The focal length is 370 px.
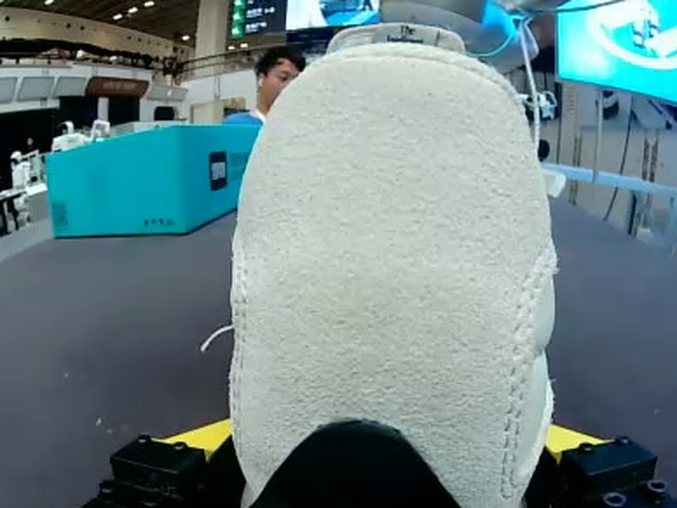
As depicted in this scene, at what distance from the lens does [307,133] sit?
2.69 inches

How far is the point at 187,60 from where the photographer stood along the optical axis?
21.243 feet

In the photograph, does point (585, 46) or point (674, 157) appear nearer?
point (585, 46)

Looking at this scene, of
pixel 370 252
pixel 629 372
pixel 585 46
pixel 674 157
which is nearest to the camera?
pixel 370 252

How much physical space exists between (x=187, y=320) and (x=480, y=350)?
0.215 meters

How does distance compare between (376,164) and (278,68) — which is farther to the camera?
(278,68)

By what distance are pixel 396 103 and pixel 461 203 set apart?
0.022 meters

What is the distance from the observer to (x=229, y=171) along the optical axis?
0.559 m

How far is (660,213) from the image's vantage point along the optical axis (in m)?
2.005

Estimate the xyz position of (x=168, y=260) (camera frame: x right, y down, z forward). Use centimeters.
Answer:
(-17.7, 0.4, 35.4)

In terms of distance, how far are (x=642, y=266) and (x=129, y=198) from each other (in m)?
0.651

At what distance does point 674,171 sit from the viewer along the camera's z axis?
2231mm

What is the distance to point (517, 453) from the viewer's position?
2.21 inches

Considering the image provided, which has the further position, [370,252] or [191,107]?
[191,107]

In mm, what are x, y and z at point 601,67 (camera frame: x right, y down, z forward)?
(1014, -790, 1066)

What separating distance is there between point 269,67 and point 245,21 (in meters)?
5.890

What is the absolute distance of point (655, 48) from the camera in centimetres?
90.9

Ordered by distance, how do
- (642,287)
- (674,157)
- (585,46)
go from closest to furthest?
(642,287)
(585,46)
(674,157)

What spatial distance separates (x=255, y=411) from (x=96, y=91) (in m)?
7.628

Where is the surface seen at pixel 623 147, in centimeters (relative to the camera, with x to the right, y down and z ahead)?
(303.6, -125.3, 301.7)

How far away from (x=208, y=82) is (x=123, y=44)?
221.5 cm

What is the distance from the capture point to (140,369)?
0.175 m

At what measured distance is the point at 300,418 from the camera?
62 millimetres
